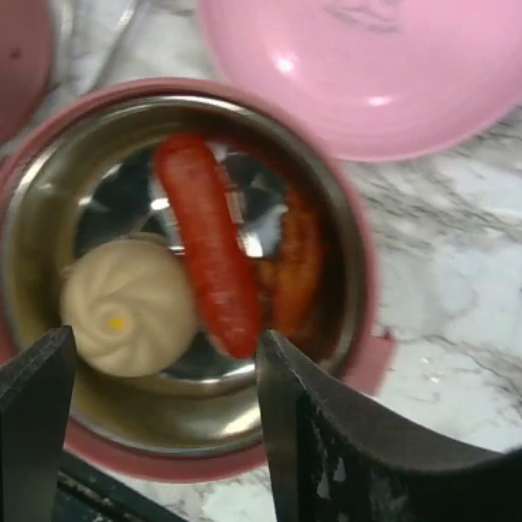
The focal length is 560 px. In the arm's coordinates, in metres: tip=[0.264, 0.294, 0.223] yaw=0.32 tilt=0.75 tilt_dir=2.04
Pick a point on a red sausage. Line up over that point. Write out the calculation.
Red sausage: at (188, 173)
Going straight down, the gripper lands at: (200, 292)
Offset right in the image ≈ -0.003 m
Offset up in the image ≈ 0.048 m
Image right, in the arm's axes = (cos(yaw), sin(yaw)) = (cos(0.32), sin(0.32)) = (0.949, 0.315)
Image up, in the arm's axes = (-sin(yaw), cos(yaw)) = (-0.315, 0.949)
Move = offset right × image right + offset up × image up = -0.003 × (0.949, 0.315) + 0.048 × (-0.315, 0.949) = (-0.018, 0.045) m
New position = tip + move = (0.264, 0.294) + (-0.018, 0.045) = (0.246, 0.339) m
Distance to move = √((-0.018)² + 0.045²) = 0.048 m
Lined up to begin with (within 0.02 m)? 0.048 ≥ 0.02, so no
